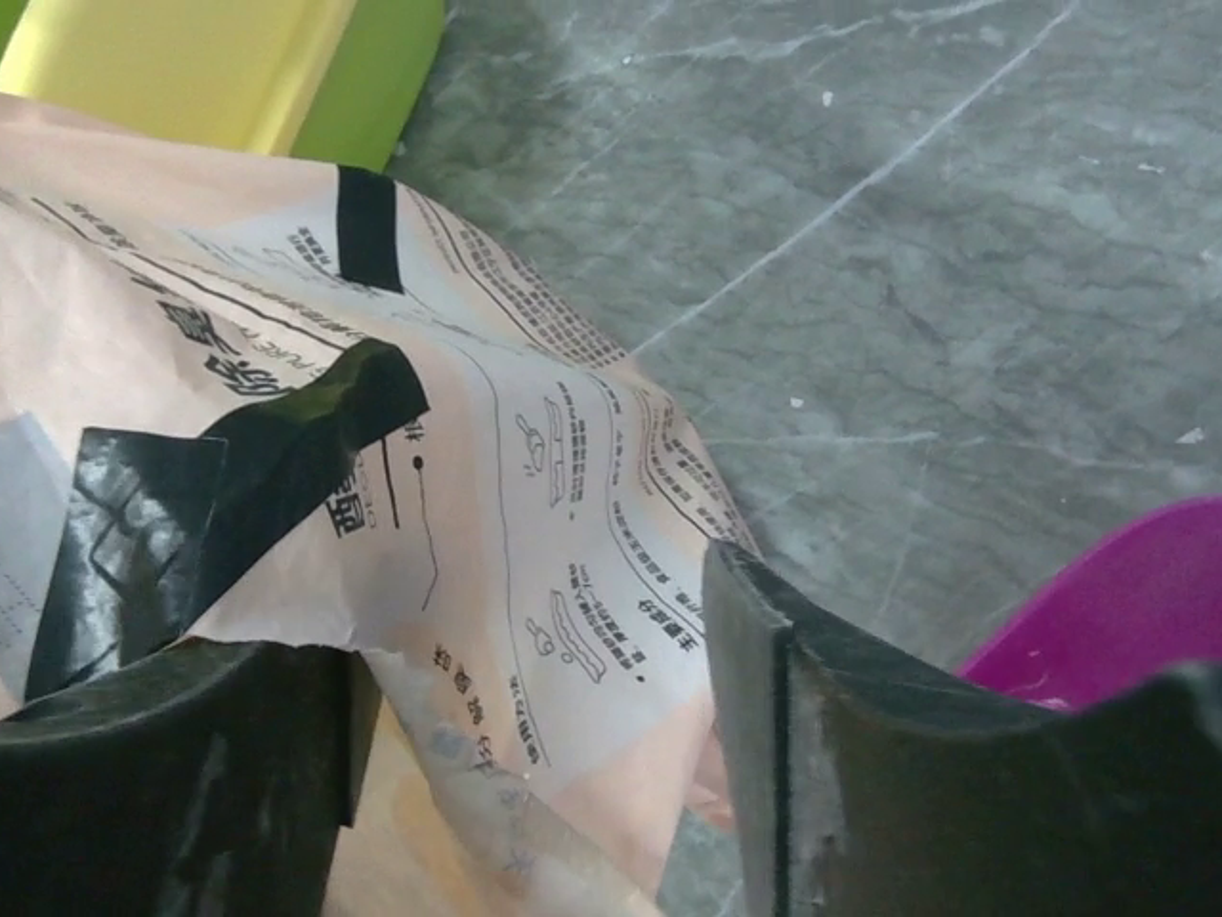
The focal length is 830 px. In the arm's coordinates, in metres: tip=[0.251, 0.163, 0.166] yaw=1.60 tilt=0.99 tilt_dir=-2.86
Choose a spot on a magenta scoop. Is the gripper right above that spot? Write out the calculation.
Magenta scoop: at (1211, 583)
Where the gripper would land: (723, 538)
Offset right in the picture ≈ 0.133 m
Offset up in the picture ≈ -0.008 m
Picture right, in the arm's axes = (cos(yaw), sin(yaw)) = (cos(1.60), sin(1.60)) = (-0.029, 1.000)
Picture up, in the arm's axes = (-sin(yaw), cos(yaw)) = (-1.000, -0.029)
Move = offset right · picture right + offset up · picture up = 0.133 · (-0.029, 1.000) + (-0.008) · (-1.000, -0.029) = (0.004, 0.133) m
Target = tip + move = (0.251, 0.163) + (0.004, 0.133) = (0.255, 0.296) m
Distance to move = √(0.004² + 0.133²) = 0.133 m
Lined up (within 0.02 m)? 0.133 ≥ 0.02, so no
